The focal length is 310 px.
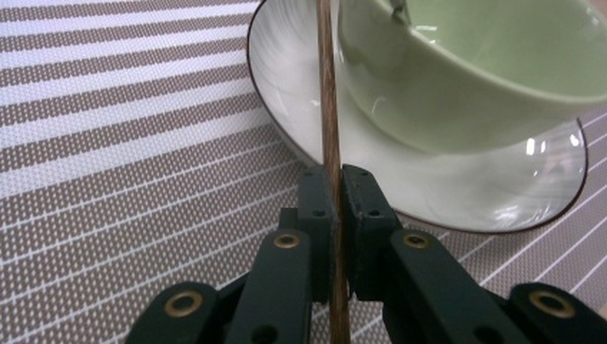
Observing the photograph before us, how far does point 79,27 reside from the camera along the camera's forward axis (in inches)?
6.41

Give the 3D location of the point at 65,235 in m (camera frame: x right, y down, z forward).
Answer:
(-0.085, 0.023, 0.110)

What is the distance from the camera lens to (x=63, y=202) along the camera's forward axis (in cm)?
11.6

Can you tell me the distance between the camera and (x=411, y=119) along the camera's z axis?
0.12m

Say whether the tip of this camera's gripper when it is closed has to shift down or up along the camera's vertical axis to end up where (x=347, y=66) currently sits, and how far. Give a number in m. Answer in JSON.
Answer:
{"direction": "up", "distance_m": 0.053}

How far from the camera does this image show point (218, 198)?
131 millimetres

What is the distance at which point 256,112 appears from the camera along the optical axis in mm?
160

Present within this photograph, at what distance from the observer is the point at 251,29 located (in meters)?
0.14

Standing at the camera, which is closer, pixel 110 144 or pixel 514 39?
pixel 110 144

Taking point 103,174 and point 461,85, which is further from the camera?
point 103,174

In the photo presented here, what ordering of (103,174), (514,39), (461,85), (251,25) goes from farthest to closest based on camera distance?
(514,39)
(251,25)
(103,174)
(461,85)

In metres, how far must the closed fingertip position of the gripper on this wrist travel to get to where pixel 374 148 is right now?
0.06

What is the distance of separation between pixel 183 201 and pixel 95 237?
0.03m

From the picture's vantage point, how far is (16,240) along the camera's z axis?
4.16 inches

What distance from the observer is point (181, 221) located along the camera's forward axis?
122 mm

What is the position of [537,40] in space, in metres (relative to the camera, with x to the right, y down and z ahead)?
(0.121, -0.068, 0.160)

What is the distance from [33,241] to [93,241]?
1.8cm

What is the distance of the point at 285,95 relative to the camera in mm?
158

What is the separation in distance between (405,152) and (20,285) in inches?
6.47

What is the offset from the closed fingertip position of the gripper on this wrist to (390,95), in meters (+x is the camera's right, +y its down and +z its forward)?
(0.024, -0.037, 0.006)

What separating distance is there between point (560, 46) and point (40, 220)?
0.24m

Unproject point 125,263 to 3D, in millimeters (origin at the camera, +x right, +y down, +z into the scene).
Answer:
(-64, 32, 110)

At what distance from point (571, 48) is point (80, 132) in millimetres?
226

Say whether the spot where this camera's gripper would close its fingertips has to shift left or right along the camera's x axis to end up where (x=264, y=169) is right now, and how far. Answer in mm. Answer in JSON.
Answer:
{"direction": "left", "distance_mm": 28}

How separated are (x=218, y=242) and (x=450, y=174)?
0.387 feet

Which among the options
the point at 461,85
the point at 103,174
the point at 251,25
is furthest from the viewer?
the point at 251,25
